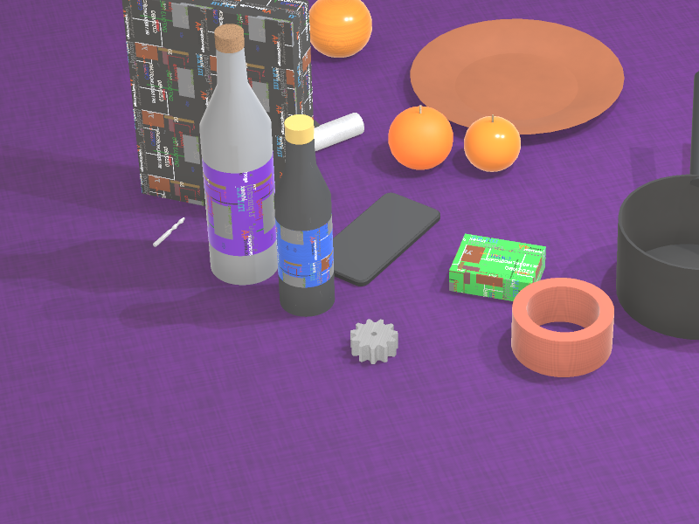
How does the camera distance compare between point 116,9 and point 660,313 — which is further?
point 116,9

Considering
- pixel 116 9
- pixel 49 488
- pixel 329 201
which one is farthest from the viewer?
pixel 116 9

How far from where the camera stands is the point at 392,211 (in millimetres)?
2431

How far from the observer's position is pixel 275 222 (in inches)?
88.54

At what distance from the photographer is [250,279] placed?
2340 millimetres

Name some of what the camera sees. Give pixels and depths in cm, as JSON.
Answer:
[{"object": "phone", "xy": [380, 237], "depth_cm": 239.2}]

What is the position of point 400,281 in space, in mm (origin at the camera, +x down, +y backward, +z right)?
(22, -2342, 56)

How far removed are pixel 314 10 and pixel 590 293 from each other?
630mm

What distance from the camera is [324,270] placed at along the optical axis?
226.9 cm

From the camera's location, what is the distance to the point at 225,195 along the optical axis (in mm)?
2272

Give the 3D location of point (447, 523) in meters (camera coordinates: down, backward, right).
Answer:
(0.250, -2.044, 0.094)

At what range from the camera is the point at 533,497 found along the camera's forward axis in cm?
207.0

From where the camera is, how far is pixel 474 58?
2689 mm

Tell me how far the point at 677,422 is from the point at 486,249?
0.312 meters

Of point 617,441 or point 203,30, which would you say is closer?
point 617,441

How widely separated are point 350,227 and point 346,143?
0.179m

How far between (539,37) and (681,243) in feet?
1.457

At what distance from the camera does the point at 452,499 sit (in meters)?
2.071
